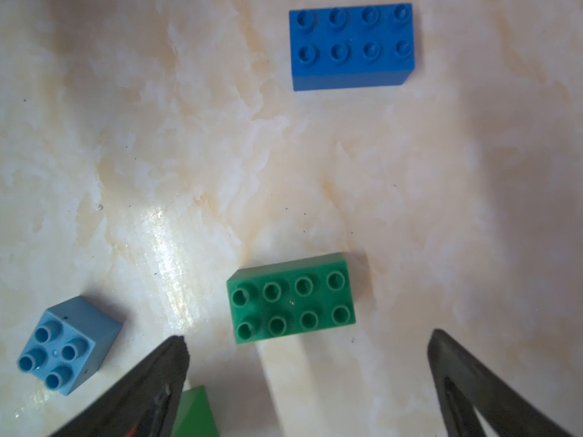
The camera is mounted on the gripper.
Measured left/right from the fingertips, the green brick seen at (x=290, y=298) sits 1.0 cm to the left.
In the pointing direction, the distance still to close between the jaws and the green brick seen at (x=290, y=298) is 3.4 cm.
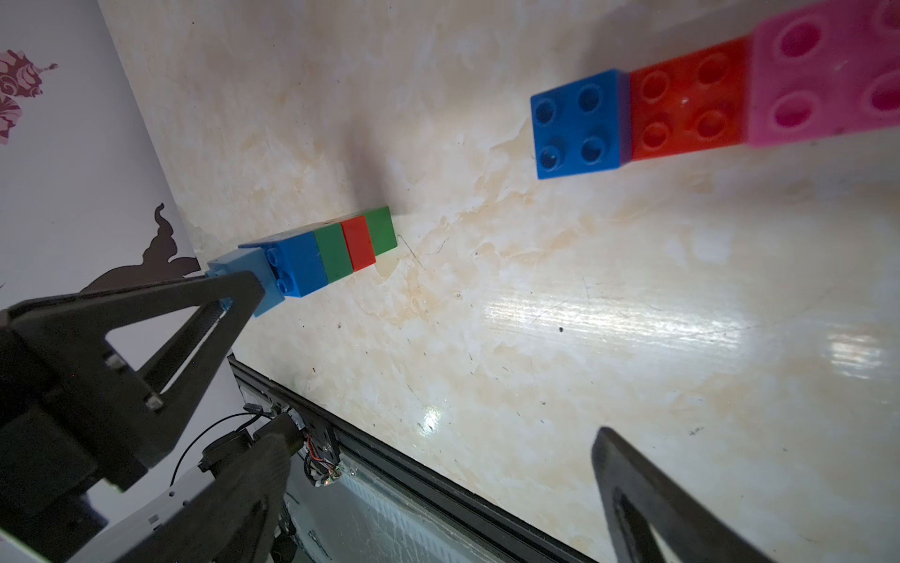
Measured left/right from the fingertips, the dark blue brick seen at (x=577, y=125) sits 5.1 cm to the right.
In the pointing direction, the distance still to close between the jaws and the dark blue brick seen at (x=577, y=125) is 6.9 cm.
